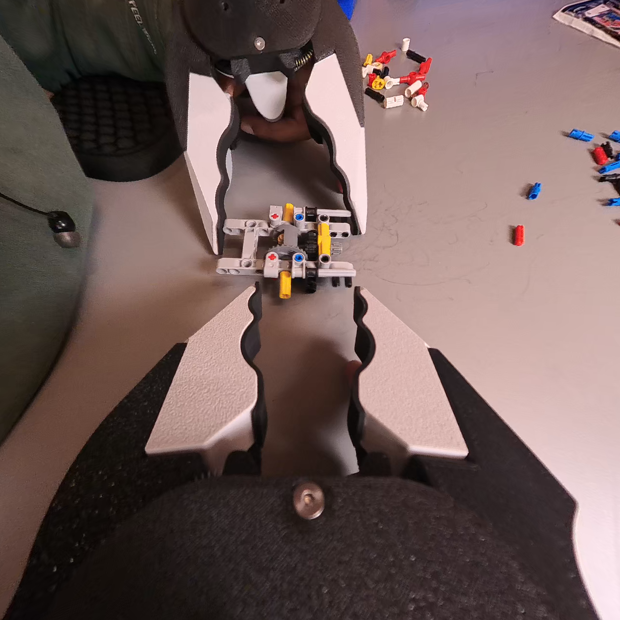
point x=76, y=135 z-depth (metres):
0.25
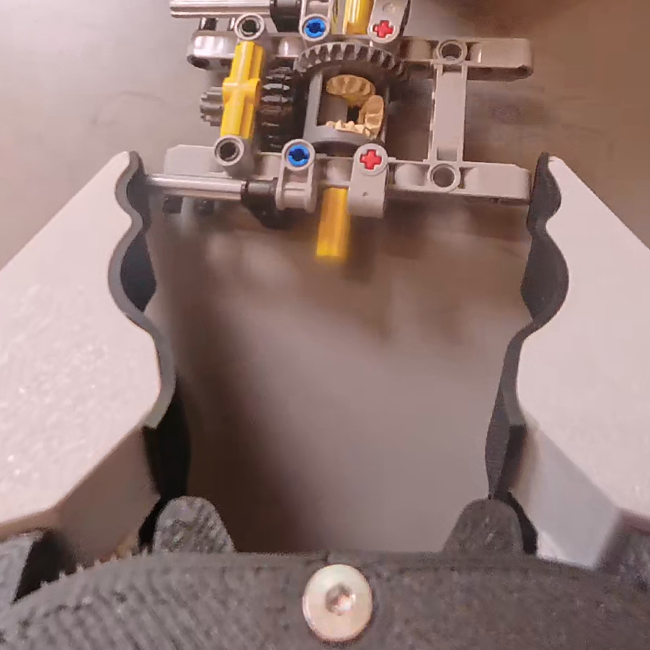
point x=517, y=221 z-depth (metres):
0.15
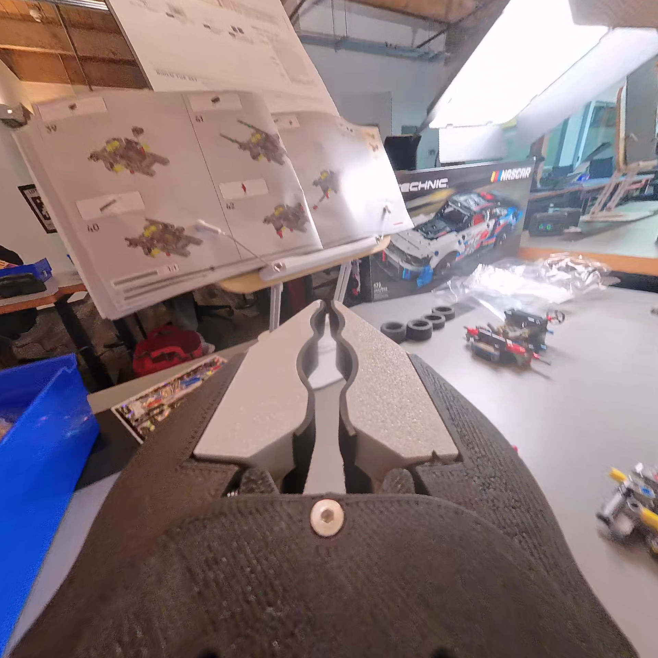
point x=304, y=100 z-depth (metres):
0.42
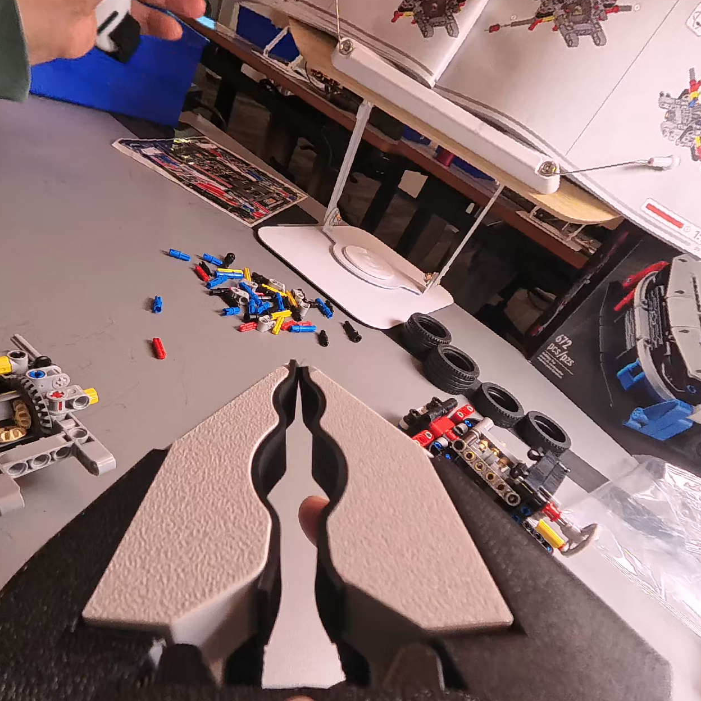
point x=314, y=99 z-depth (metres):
1.78
